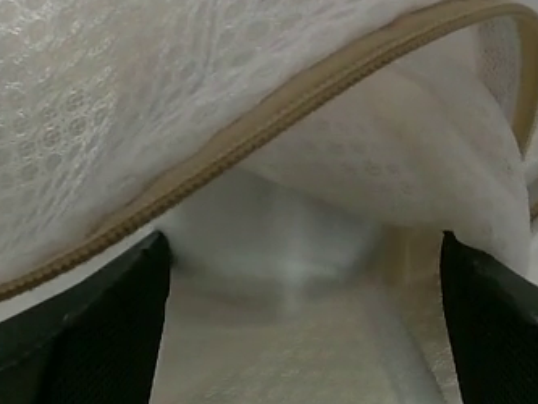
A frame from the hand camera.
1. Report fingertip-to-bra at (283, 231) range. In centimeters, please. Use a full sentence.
The distance from the fingertips to the bra at (283, 231) is 0.7cm.
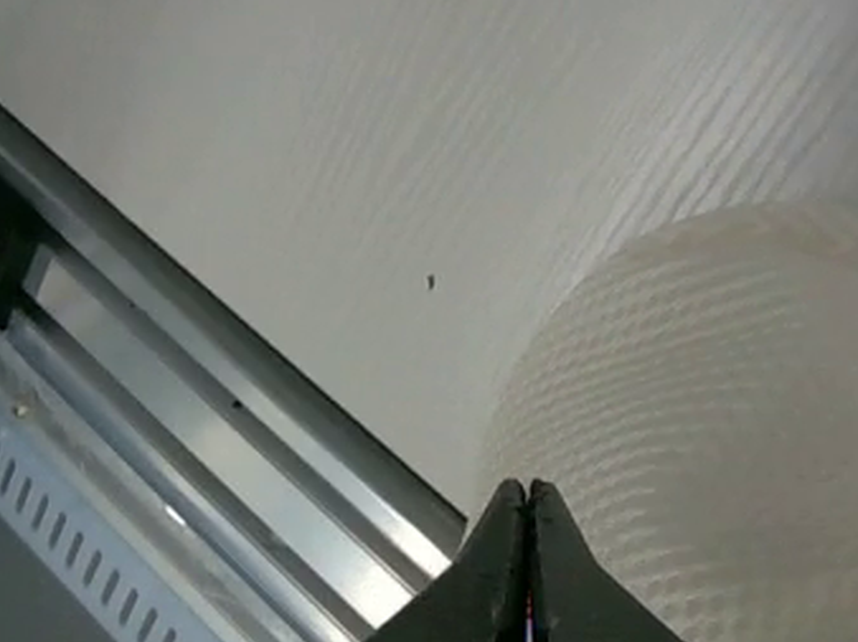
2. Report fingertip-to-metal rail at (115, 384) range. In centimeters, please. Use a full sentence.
The distance from the fingertips to the metal rail at (115, 384) is 26.4cm.
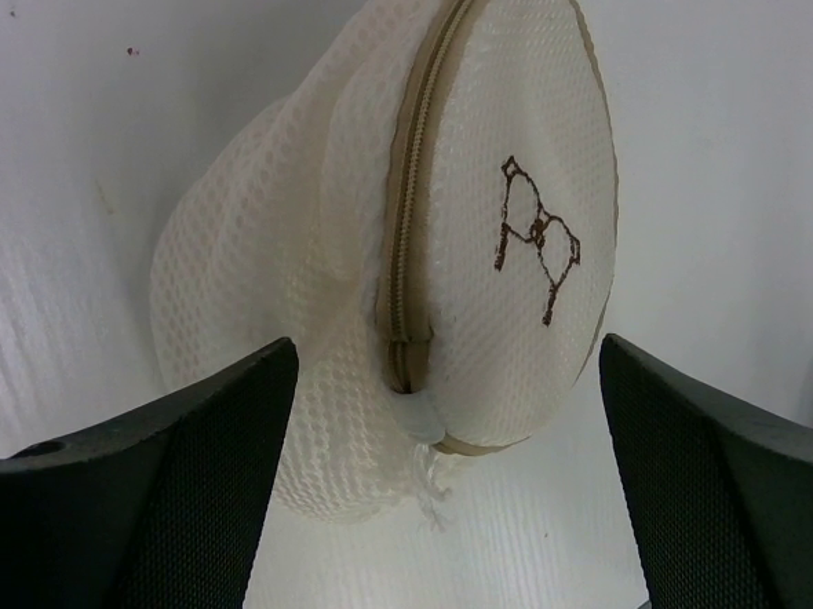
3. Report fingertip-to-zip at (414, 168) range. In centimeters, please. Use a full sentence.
The distance from the fingertips to the zip at (414, 168) is 5.5cm.
